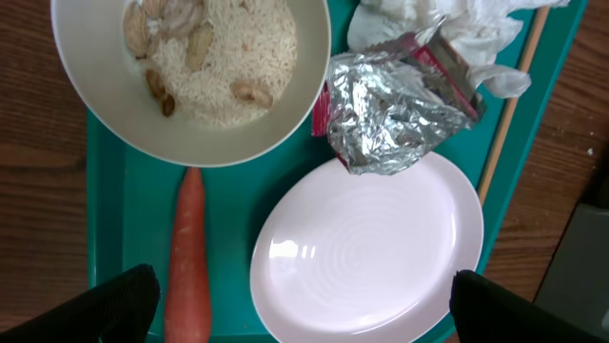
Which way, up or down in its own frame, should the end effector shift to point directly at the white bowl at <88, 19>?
up
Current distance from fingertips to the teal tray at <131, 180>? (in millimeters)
150
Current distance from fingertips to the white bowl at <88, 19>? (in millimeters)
148
